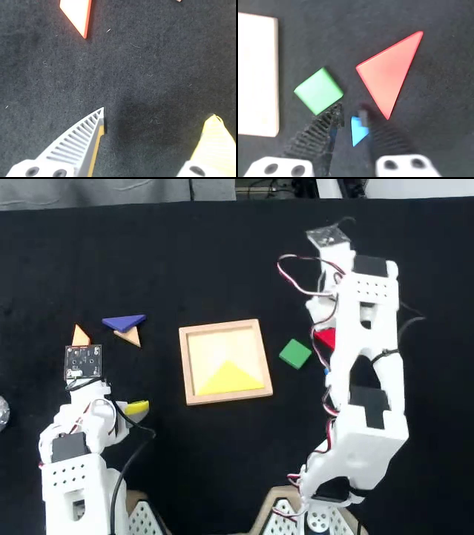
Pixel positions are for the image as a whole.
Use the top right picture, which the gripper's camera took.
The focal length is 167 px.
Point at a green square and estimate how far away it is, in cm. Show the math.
Location: (318, 90)
Opposite edges: (304, 103), (334, 80)
Size in the image = √((334 − 304)² + (103 − 80)²) = 38 px
Physical size ≈ 3.9 cm
Depth = focal length × physical size ÷ size in the image = 167 × 3.9 ÷ 38 = 17.1 cm
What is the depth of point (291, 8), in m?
0.153
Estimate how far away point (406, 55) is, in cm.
16.5
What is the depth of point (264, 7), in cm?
15.1
